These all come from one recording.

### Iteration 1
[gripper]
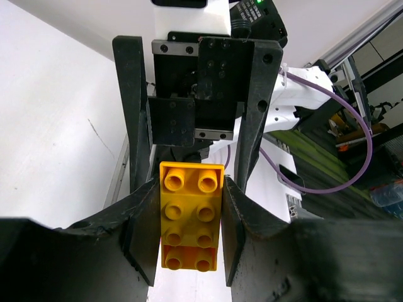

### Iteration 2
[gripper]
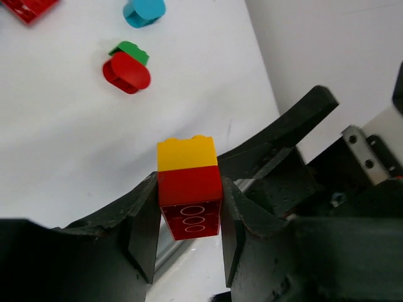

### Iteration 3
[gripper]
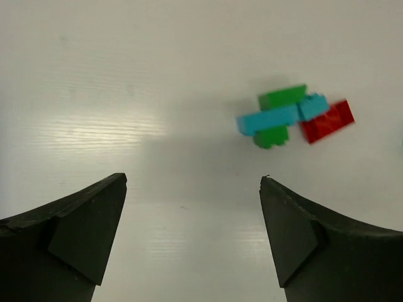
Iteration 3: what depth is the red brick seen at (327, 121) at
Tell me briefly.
About 29.6cm.

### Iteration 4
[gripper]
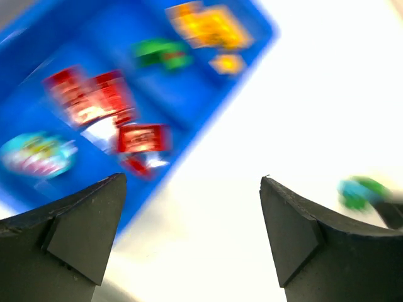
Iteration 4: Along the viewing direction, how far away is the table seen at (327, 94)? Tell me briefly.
Depth: 45.1cm.
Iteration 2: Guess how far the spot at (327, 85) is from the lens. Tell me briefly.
It's roughly 62.4cm from the lens.
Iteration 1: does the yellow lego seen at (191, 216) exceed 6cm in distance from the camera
yes
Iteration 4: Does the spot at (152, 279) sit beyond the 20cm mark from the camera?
yes
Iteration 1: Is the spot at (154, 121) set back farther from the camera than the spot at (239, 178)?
yes
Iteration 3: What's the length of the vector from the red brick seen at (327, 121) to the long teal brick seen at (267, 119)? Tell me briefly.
Looks like 8.1cm.
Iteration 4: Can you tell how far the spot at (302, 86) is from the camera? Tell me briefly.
43.1cm, roughly.
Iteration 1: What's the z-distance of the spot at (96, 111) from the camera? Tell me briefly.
The spot at (96, 111) sits about 54.2cm away.
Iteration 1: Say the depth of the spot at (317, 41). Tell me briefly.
Roughly 64.0cm from the viewpoint.
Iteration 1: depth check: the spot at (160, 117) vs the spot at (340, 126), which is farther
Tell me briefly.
The spot at (340, 126) sits farther back.
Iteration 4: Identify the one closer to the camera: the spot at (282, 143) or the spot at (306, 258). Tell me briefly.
The spot at (306, 258).
